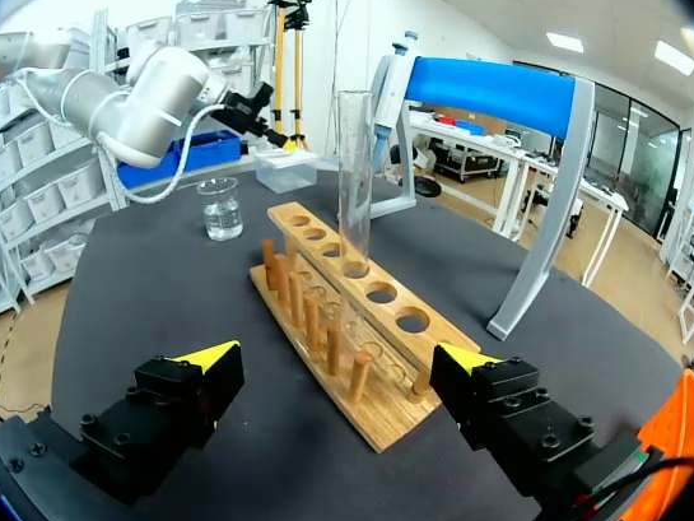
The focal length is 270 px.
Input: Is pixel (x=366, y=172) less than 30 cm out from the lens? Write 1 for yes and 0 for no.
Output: 1
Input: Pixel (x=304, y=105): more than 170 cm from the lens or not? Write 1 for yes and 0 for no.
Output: 1
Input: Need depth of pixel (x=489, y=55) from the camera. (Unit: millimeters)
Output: 3207 mm
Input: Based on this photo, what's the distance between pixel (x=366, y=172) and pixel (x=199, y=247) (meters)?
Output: 0.32 m
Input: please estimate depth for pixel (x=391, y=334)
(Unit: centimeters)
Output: 15 cm
